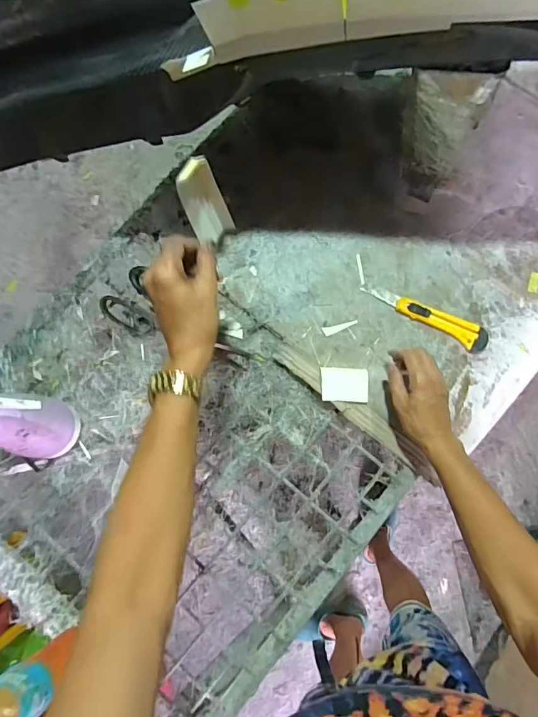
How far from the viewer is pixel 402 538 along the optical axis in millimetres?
1250

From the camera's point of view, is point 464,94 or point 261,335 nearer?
point 464,94

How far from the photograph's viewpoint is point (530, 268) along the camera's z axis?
639 millimetres

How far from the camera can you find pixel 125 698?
286 millimetres

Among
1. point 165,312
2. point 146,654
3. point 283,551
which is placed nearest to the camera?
point 146,654

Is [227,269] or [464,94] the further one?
[227,269]

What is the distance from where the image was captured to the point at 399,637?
728 mm

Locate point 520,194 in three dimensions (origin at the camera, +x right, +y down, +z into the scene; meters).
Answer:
(0.403, -0.262, 0.667)

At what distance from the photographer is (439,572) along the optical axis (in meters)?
1.205

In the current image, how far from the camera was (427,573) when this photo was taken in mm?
1224

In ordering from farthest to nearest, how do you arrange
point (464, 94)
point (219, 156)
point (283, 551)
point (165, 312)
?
point (219, 156)
point (283, 551)
point (464, 94)
point (165, 312)

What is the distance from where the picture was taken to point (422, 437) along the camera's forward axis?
0.524 metres

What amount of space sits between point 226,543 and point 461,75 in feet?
2.162

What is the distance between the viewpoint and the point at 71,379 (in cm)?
70.8

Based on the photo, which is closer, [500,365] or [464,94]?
[464,94]

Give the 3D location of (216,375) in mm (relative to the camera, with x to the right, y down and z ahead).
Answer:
(-75, 28, 686)

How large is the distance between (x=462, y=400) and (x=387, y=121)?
472 millimetres

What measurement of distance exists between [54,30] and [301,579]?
2.389 ft

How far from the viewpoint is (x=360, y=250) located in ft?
2.271

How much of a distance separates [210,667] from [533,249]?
76.9 centimetres

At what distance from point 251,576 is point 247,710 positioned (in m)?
0.937

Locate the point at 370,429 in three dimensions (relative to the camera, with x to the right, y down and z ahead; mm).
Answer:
(152, 107, 629)

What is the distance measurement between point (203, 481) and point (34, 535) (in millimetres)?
243
